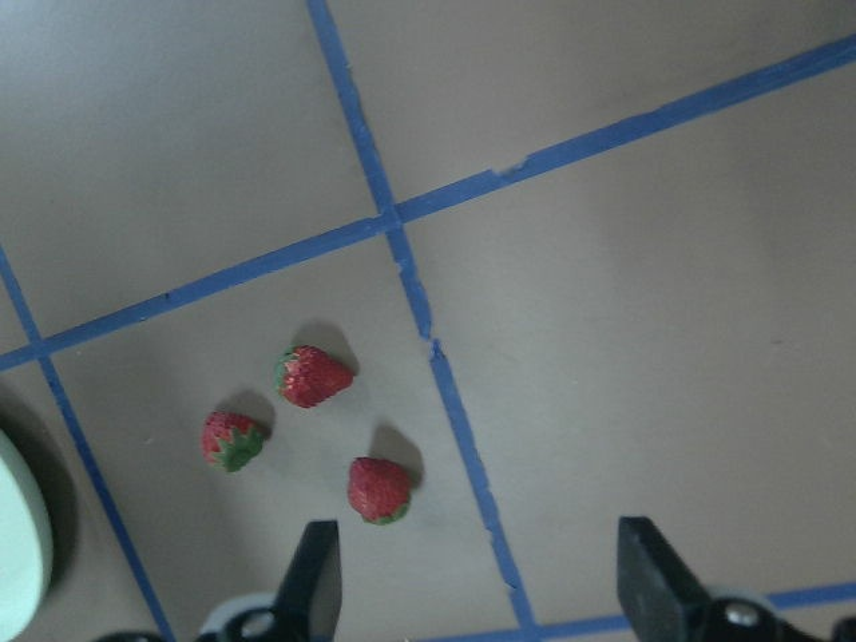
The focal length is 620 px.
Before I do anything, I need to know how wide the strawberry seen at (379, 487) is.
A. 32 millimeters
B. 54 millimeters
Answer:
A
